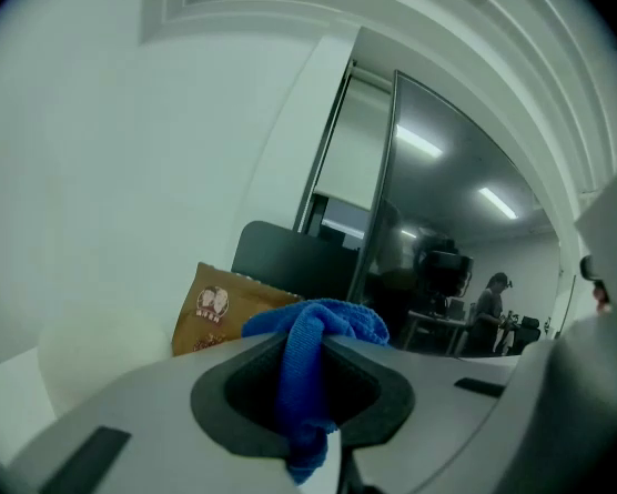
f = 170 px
- I'm wondering how far the spot at pixel (354,190) is from the spot at pixel (269,125).
a: 0.079 m
b: 0.039 m
c: 0.323 m
d: 0.159 m
- c: 0.323 m
- Give me the range from the camera to the spot at pixel (178,133).
a: 0.148 m
b: 0.280 m
c: 0.530 m
- b: 0.280 m
- Tell me if the spot at pixel (316,213) is beyond 1.3 m from the camera.
a: Yes
b: No
- b: No
- Let me check the distance from the spot at pixel (341,148) to the spot at pixel (280,210).
a: 0.374 m
b: 0.675 m
- a: 0.374 m
- What depth does the camera see the spot at pixel (258,354) at?
a: 0.123 m
b: 0.076 m
- b: 0.076 m
- Depth-wise, the spot at pixel (280,210) or the spot at pixel (354,190): which comes first?
a: the spot at pixel (354,190)
b: the spot at pixel (280,210)
- b: the spot at pixel (280,210)
- Find the distance between the spot at pixel (269,125) and the camera.
a: 0.547 m
b: 1.775 m
c: 0.986 m
d: 0.304 m
- d: 0.304 m
